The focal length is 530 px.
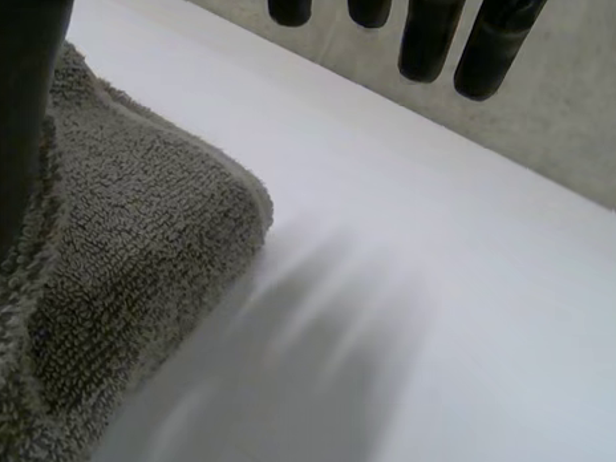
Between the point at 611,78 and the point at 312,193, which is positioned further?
the point at 611,78

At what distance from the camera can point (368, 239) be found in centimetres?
34.4

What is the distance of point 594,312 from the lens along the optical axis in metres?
0.38

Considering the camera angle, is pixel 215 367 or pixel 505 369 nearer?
pixel 215 367

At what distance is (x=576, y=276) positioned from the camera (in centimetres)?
42.0

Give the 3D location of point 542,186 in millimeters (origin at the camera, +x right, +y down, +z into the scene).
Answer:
(256, -49, 591)

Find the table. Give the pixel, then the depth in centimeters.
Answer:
(471,332), 29.7 centimeters

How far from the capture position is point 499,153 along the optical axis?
2.098 feet

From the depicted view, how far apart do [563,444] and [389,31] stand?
520 mm

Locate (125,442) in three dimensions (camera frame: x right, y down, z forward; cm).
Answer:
(-6.0, 7.0, 17.2)

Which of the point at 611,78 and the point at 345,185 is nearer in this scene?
the point at 345,185

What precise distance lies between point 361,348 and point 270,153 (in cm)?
20.0

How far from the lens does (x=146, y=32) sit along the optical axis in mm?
544

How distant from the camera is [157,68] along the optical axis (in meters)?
0.47

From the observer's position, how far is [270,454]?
18.8cm

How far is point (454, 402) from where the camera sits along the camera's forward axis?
245 mm

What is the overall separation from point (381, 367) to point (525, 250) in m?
0.23

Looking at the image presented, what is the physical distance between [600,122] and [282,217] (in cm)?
43.5
